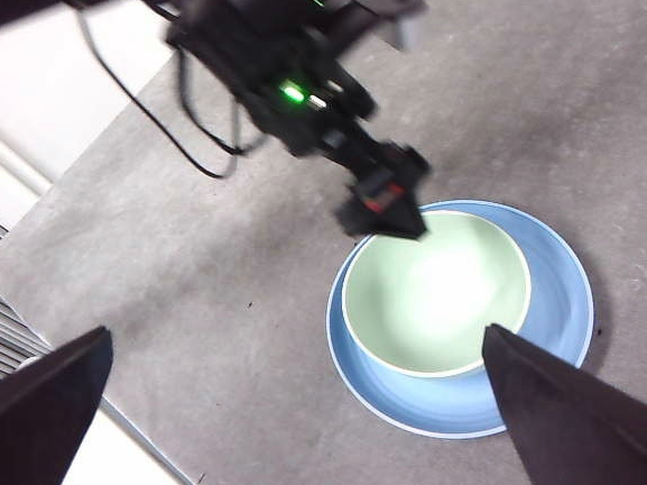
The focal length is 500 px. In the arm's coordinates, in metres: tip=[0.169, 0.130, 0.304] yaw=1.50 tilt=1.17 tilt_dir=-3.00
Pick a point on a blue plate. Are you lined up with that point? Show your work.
Blue plate: at (453, 406)
Spot straight below the gripper: below the image
Gap right in the image ≈ -0.008 m
Gap up in the image ≈ 0.088 m
Image right, in the arm's axes = (cos(yaw), sin(yaw)) = (cos(1.50), sin(1.50)) = (0.071, 0.997)
Image up, in the arm's axes = (-sin(yaw), cos(yaw)) = (-0.997, 0.071)
Move = gap right * image right + gap up * image up = -0.008 * (0.071, 0.997) + 0.088 * (-0.997, 0.071) = (-0.088, -0.002) m
New position = tip + move = (0.169, 0.130) + (-0.088, -0.002) = (0.081, 0.128) m
Distance to move = sqrt((-0.088)^2 + (-0.002)^2) = 0.088 m
Lined up (within 0.02 m)? 0.088 >= 0.02, so no
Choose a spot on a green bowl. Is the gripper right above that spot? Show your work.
Green bowl: at (421, 299)
Spot straight below the gripper: below the image
Gap right in the image ≈ -0.016 m
Gap up in the image ≈ 0.178 m
Image right, in the arm's axes = (cos(yaw), sin(yaw)) = (cos(1.50), sin(1.50)) = (0.071, 0.997)
Image up, in the arm's axes = (-sin(yaw), cos(yaw)) = (-0.997, 0.071)
Move = gap right * image right + gap up * image up = -0.016 * (0.071, 0.997) + 0.178 * (-0.997, 0.071) = (-0.179, -0.003) m
New position = tip + move = (0.169, 0.130) + (-0.179, -0.003) = (-0.010, 0.127) m
Distance to move = sqrt((-0.179)^2 + (-0.003)^2) = 0.179 m
Lined up (within 0.02 m)? 0.179 >= 0.02, so no
